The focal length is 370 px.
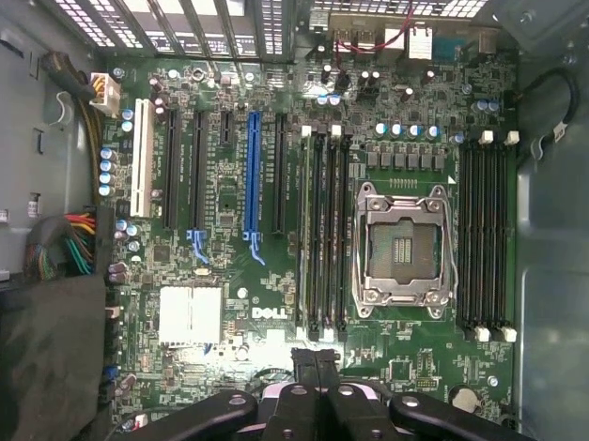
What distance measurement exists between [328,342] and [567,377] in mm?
154

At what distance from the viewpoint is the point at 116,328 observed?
27.2cm

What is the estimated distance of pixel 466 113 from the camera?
289 millimetres

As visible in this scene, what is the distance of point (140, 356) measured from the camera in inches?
10.81

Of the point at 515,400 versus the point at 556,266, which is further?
the point at 515,400

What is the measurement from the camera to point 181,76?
28.4 cm

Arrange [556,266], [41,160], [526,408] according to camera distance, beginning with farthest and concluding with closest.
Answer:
[526,408], [556,266], [41,160]

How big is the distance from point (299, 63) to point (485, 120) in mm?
153

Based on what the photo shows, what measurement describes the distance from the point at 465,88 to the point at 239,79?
177 mm

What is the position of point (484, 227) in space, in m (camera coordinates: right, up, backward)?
(0.147, -0.005, -0.284)

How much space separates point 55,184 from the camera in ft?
0.78

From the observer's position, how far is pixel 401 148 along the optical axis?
0.29m

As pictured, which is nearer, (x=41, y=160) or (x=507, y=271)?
(x=41, y=160)

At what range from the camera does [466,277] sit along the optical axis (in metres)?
0.28

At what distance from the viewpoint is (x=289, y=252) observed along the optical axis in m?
0.28

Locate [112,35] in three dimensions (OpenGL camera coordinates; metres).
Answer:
(-0.125, 0.128, -0.254)

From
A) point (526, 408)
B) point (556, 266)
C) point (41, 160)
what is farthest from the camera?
point (526, 408)

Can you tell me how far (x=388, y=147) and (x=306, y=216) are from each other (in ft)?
0.27

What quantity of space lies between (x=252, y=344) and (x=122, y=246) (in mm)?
122

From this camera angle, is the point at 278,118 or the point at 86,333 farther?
the point at 278,118

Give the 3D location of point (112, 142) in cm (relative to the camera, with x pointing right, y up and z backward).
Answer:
(-13.8, 5.9, -27.9)

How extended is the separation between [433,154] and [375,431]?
24.7 cm

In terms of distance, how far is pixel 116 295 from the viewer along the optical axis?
0.889 feet
